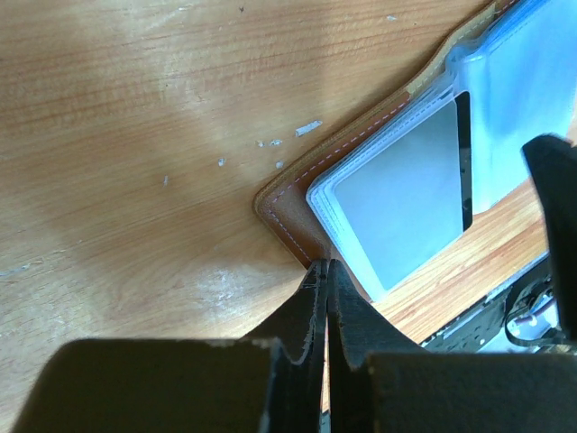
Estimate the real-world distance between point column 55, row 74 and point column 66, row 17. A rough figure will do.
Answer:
1 centimetre
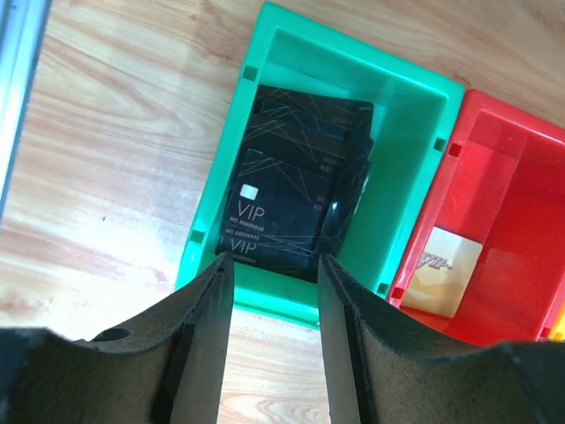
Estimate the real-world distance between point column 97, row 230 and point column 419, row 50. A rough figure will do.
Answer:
27 centimetres
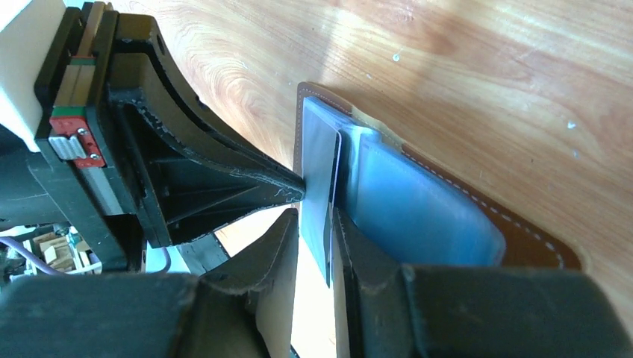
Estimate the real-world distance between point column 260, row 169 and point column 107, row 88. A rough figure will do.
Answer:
8 centimetres
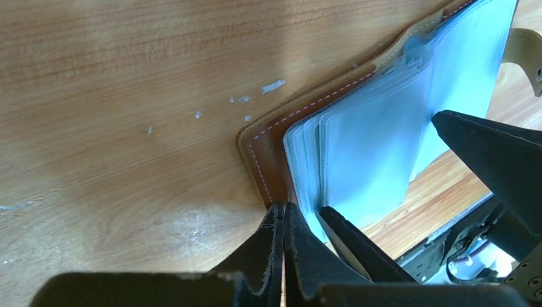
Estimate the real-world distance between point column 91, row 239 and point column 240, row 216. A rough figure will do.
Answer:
6 centimetres
